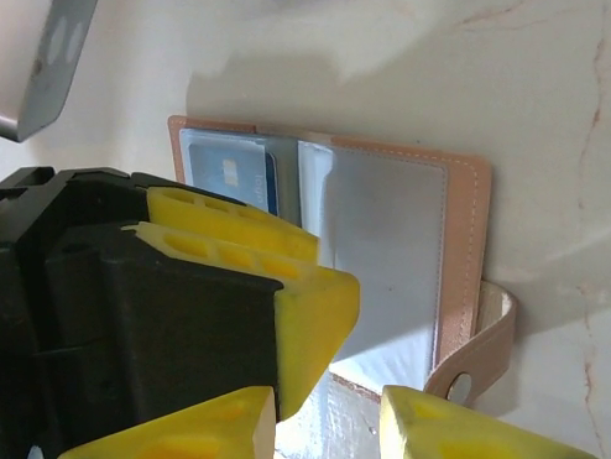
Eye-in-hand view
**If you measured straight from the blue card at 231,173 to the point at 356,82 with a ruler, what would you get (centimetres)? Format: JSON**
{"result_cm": 6.5}

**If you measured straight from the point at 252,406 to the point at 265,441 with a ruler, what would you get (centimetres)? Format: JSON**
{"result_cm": 0.6}

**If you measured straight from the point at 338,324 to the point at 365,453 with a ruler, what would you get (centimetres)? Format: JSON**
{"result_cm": 11.7}

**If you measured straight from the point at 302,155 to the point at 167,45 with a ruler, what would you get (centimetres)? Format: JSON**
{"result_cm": 10.0}

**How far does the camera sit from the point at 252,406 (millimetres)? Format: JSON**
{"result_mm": 80}

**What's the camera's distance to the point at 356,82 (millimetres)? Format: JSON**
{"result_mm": 164}

